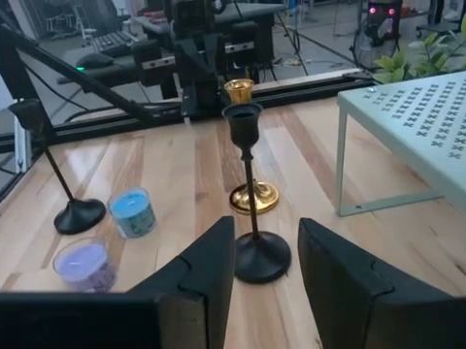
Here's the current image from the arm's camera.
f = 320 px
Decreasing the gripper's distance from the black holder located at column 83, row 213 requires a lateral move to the left.
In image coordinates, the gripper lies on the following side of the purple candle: right.
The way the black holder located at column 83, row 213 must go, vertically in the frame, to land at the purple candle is down.
